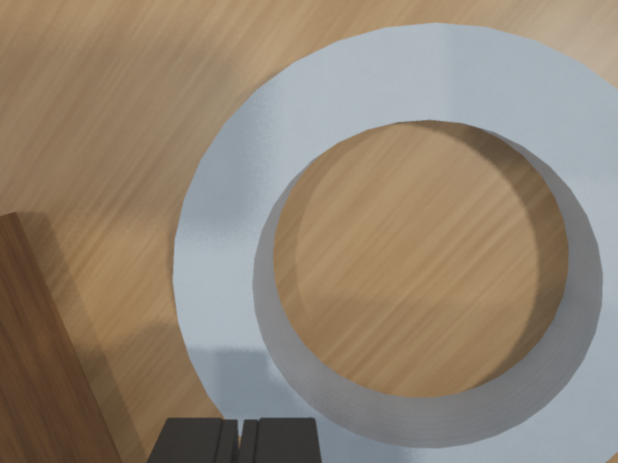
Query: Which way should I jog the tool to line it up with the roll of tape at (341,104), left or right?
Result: Right
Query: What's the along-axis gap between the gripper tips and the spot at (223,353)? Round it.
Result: 4 centimeters
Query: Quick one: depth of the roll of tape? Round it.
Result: 12 centimeters
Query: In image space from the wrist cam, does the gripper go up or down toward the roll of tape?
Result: Up
